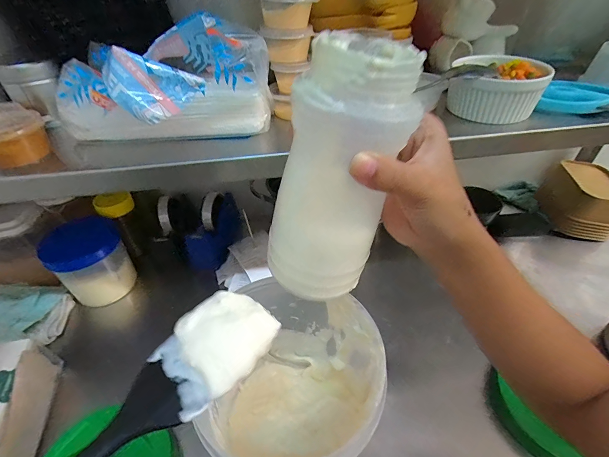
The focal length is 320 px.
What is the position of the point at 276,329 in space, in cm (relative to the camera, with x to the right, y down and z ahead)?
(-1.7, 5.9, 18.9)

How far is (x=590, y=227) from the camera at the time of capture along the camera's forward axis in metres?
0.67

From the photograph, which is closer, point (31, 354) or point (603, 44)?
point (603, 44)

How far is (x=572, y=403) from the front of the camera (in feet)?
0.83

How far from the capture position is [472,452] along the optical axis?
431 mm

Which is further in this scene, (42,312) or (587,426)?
(42,312)

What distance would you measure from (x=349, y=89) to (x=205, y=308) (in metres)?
0.15

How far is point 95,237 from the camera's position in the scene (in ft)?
1.90

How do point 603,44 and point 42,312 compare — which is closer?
point 603,44

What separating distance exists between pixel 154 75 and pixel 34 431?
47.2cm

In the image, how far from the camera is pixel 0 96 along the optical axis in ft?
1.22

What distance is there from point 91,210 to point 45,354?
9.98 inches

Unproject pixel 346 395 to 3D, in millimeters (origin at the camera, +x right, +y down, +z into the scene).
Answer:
(48, 191, 367)

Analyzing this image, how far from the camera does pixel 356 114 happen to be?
148 millimetres

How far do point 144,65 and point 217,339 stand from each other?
231mm

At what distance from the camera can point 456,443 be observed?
1.444ft

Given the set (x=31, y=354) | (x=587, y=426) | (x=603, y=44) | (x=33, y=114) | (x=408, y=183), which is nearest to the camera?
(x=408, y=183)

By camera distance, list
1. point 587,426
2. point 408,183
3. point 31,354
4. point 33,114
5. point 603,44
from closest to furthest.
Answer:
point 408,183 → point 587,426 → point 33,114 → point 603,44 → point 31,354

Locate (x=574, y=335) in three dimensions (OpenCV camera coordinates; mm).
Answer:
(213, 84, 252)

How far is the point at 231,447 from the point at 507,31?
0.61 m

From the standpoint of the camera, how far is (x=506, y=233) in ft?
2.27

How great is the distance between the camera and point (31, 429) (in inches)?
16.10

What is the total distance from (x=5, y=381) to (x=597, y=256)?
1.02 meters
